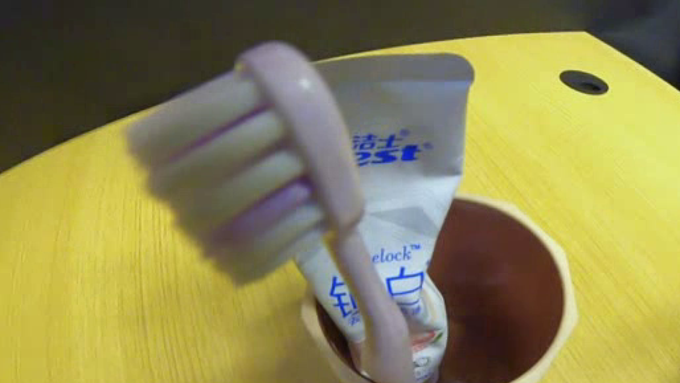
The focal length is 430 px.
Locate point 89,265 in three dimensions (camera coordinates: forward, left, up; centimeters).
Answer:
(25.5, 17.9, -4.8)

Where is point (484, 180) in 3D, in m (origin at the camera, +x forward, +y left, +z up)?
(0.267, -0.094, 0.009)

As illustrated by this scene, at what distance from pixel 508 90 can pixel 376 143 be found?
0.979 feet

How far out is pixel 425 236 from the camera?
4.36 inches

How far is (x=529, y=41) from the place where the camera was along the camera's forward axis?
0.424 meters

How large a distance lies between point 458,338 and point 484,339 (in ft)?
0.042

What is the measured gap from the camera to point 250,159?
7.0 cm

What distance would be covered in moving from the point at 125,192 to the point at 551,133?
13.25 inches

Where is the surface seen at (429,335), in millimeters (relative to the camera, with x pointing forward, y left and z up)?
(123, -27, -51)

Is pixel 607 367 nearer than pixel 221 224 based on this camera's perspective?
No

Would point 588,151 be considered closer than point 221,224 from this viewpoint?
No

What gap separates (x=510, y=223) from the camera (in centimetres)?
12.6

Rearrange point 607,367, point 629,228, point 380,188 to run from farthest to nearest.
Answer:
1. point 629,228
2. point 607,367
3. point 380,188

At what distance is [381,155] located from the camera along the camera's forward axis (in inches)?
4.00

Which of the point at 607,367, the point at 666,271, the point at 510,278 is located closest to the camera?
the point at 510,278

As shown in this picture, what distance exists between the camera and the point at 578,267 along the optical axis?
0.210 meters

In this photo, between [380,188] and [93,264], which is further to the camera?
[93,264]

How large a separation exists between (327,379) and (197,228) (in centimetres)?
14.3

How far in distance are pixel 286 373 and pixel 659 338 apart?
0.658ft

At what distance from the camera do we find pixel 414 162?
0.337ft

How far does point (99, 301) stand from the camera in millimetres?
232

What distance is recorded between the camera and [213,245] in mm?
76

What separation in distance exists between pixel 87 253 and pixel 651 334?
0.364m
